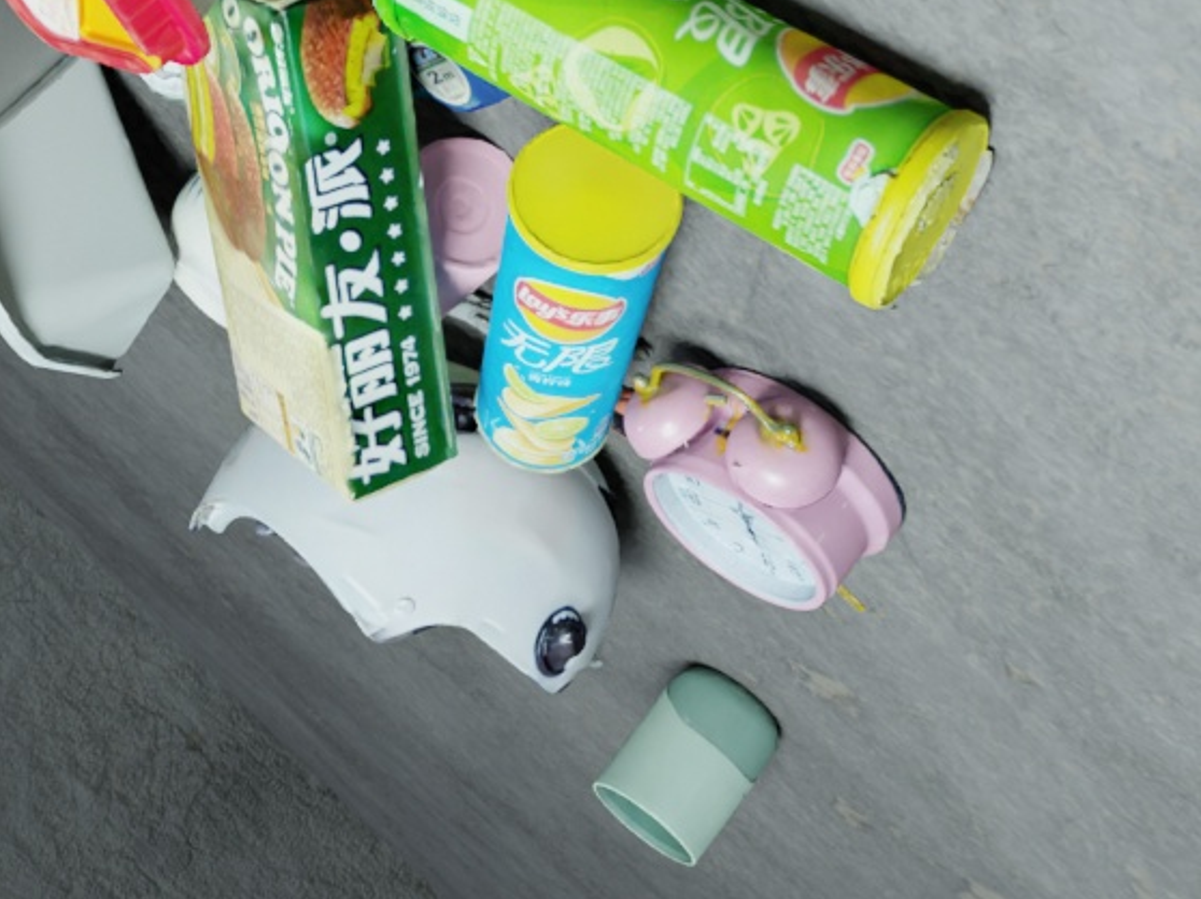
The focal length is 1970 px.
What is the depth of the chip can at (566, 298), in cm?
88.2
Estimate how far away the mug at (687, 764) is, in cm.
130.8
